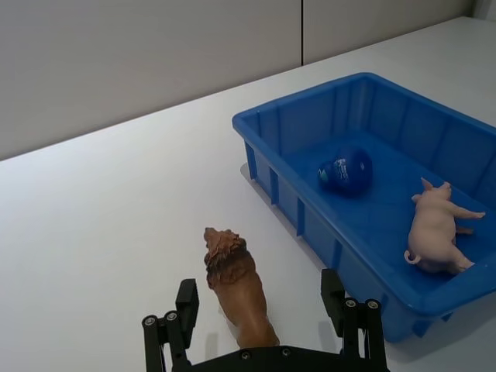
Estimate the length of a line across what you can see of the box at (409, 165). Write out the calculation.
Actual size ≈ 18.0 cm
Opposite edges: (311, 248), (468, 116)
Size in pixels = √((468 − 311)² + (248 − 116)²) = 205 px
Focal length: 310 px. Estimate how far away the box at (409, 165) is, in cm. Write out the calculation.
Depth = focal length × actual size ÷ size in pixels = 310 × 18.0 ÷ 205 = 27.2 cm
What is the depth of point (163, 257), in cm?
27.5
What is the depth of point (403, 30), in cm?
64.0
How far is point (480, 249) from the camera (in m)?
0.245
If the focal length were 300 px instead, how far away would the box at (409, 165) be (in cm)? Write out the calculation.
Depth = focal length × actual size ÷ size in pixels = 300 × 18.0 ÷ 205 = 26.3 cm
